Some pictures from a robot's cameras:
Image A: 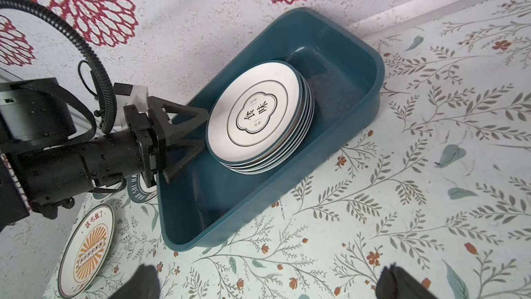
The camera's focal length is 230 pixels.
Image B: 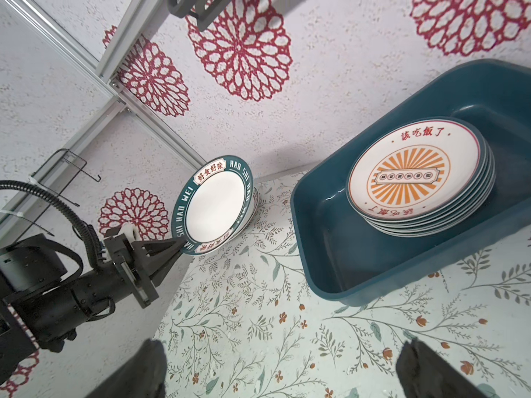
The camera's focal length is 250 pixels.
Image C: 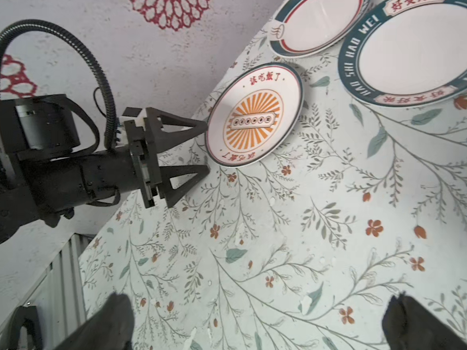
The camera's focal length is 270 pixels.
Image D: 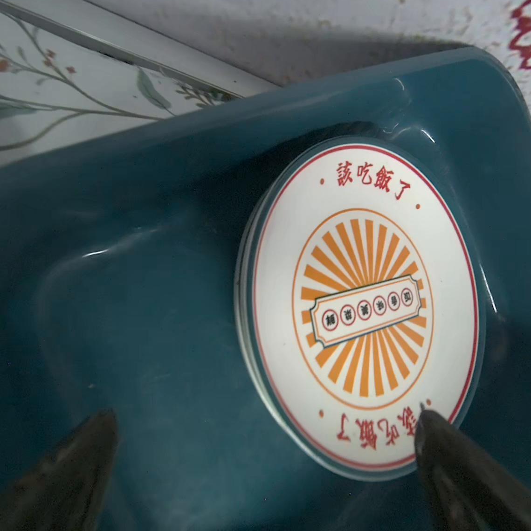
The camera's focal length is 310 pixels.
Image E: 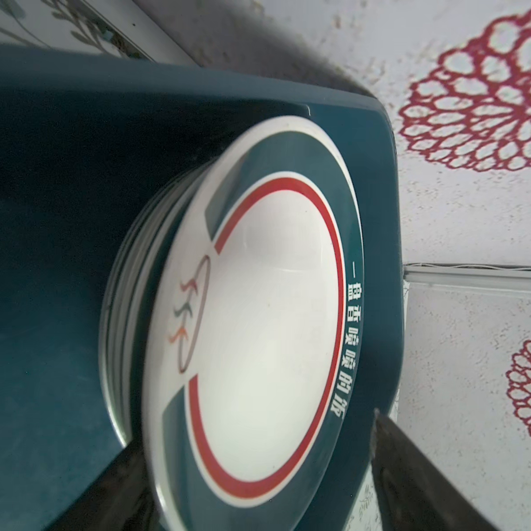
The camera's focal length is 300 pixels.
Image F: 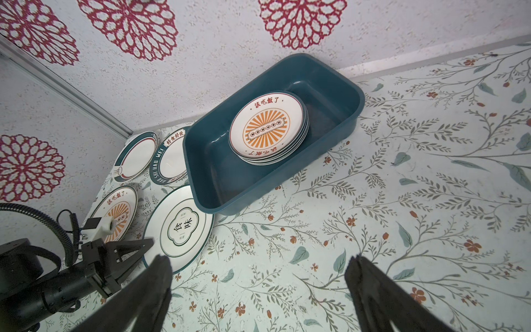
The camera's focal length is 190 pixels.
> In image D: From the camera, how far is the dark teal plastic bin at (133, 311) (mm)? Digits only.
162
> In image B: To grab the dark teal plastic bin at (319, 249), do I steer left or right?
right
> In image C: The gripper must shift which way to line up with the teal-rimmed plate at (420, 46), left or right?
right
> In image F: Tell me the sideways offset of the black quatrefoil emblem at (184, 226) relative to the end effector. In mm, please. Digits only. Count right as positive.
-172
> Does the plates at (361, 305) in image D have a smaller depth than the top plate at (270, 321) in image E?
no
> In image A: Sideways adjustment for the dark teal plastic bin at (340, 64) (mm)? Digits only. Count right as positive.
106
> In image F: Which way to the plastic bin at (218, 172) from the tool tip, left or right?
left
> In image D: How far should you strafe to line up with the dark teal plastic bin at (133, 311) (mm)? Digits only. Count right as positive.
-66
